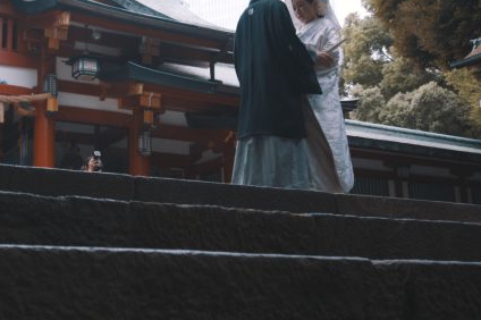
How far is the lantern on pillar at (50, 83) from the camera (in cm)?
1066.4
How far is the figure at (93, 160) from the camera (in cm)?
903.9
